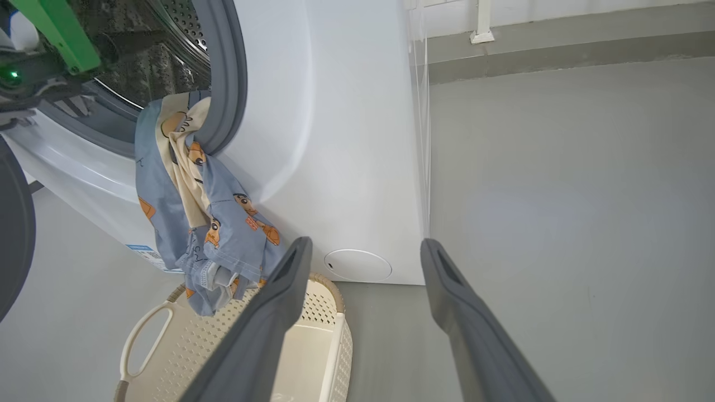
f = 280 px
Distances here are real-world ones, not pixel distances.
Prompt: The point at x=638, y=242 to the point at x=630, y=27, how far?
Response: As the crow flies, the point at x=638, y=242 to the point at x=630, y=27 is 73.5 centimeters.

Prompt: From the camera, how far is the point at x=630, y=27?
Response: The distance from the camera to the point at x=630, y=27 is 73.5 centimeters.

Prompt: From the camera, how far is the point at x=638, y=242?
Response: Relative to the camera, the point at x=638, y=242 sits at a depth of 40.9 centimeters.

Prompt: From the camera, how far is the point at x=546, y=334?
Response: The distance from the camera to the point at x=546, y=334 is 35.9 centimeters.

